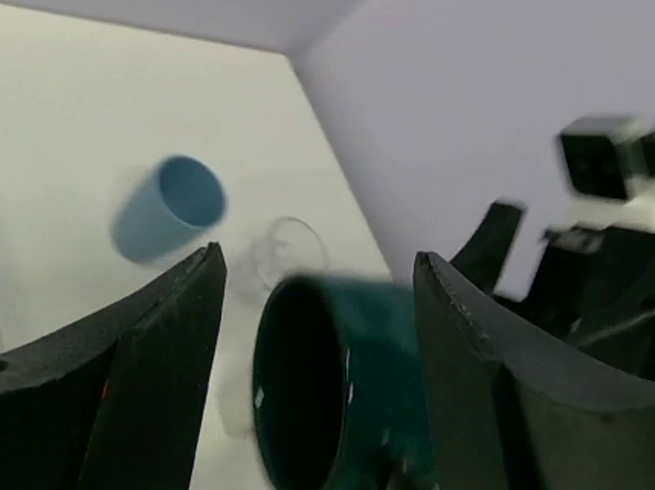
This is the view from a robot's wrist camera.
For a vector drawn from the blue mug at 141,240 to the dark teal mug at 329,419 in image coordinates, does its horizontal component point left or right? Right.
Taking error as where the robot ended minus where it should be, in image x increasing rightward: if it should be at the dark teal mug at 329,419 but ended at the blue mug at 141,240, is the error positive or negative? Negative.
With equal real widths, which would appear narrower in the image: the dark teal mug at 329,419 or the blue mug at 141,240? The blue mug.
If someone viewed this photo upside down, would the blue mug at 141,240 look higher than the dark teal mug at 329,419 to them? No.
